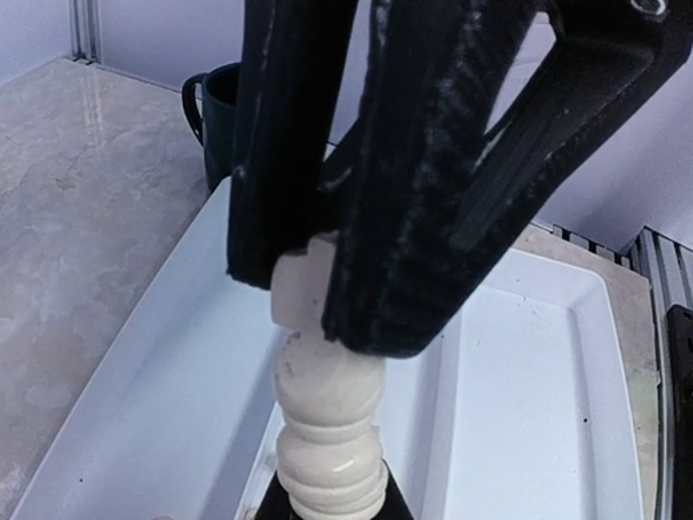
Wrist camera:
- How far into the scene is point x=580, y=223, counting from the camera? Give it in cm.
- 45.4 centimetres
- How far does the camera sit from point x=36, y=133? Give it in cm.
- 36.6 centimetres
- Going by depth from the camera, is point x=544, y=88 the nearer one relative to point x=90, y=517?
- Yes
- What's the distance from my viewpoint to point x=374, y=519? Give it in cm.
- 7.1 centimetres
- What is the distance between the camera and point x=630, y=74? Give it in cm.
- 5.8 centimetres
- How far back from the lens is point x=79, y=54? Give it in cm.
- 54.5 centimetres
